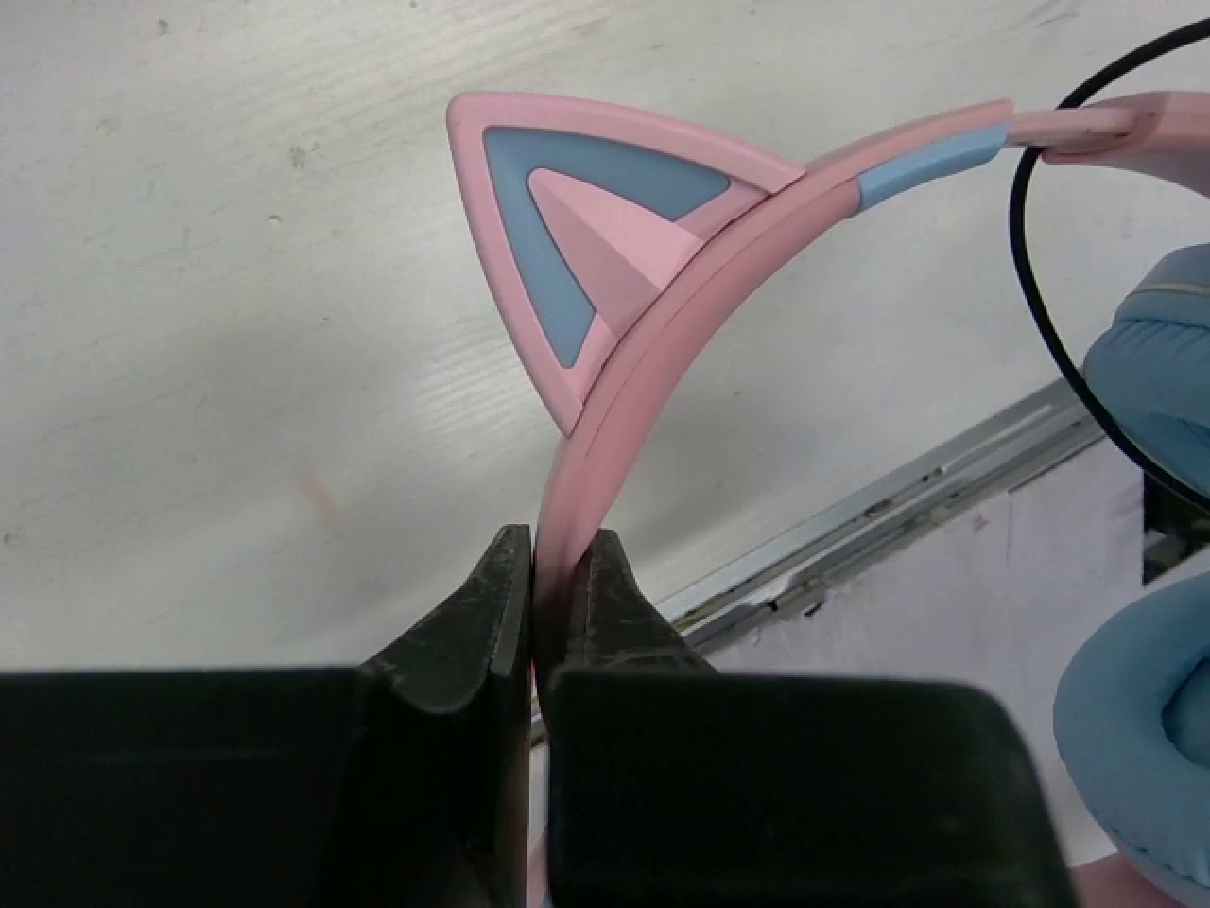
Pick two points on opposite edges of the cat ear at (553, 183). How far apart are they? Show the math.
Real size ~ 4.0 cm
Opposite edges: (458, 98), (665, 285)
Size in the image = sqrt((665 - 458)**2 + (285 - 98)**2) = 279 px
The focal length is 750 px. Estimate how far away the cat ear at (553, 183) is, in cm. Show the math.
Distance from the camera = focal length * real size / size in the image = 750 * 4.0 / 279 = 10.8 cm
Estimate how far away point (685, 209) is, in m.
0.111
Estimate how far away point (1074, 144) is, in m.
0.116
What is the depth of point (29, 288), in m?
0.205
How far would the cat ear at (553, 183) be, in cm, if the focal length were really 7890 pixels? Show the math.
Distance from the camera = focal length * real size / size in the image = 7890 * 4.0 / 279 = 113.1 cm
